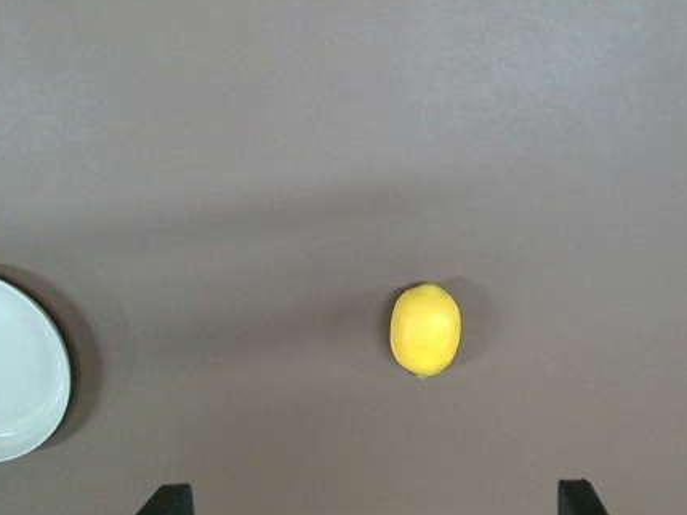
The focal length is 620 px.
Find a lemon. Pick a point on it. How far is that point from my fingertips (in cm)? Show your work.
Where the fingertips would meet: pixel (377, 490), depth ~ 16.4 cm
Lemon: pixel (426, 317), depth ~ 53.8 cm
Forward = object depth - fingertip depth = 53.8 - 16.4 = 37.4 cm
Right of the fingertips ~ 1.8 cm
Down from the fingertips ~ -1.4 cm
Total distance = sqrt(forward**2 + right**2 + down**2) = sqrt(37.4**2 + 1.8**2 + (-1.4)**2) = 37.5 cm
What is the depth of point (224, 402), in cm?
61.9
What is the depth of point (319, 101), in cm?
54.8
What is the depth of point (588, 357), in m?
0.598
